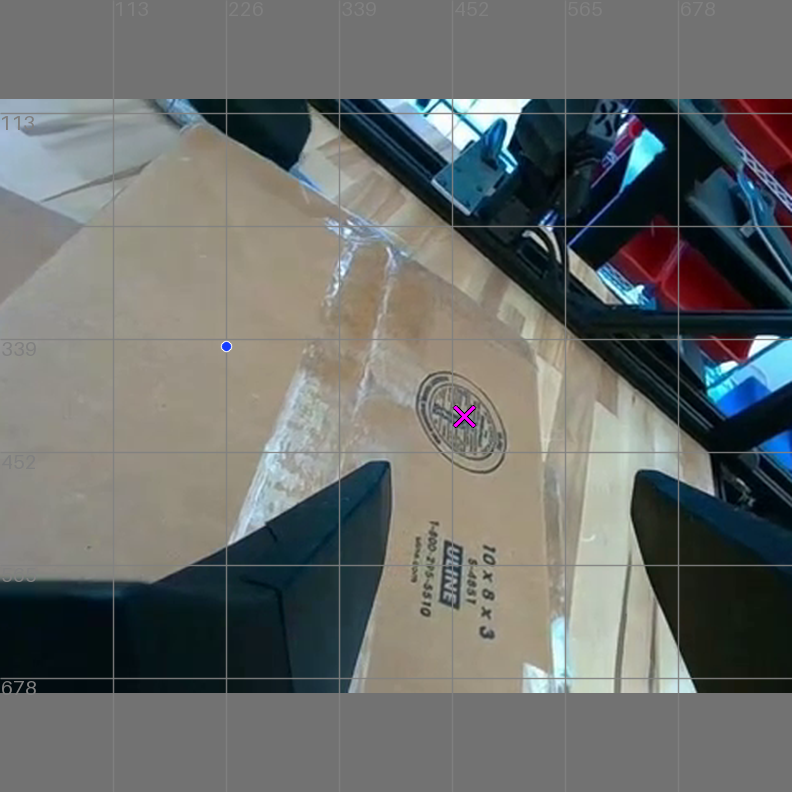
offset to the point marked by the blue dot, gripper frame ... 95 mm to the left, 8 mm up, 89 mm forward
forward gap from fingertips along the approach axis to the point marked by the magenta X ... 143 mm
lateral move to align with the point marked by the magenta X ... 9 mm to the left
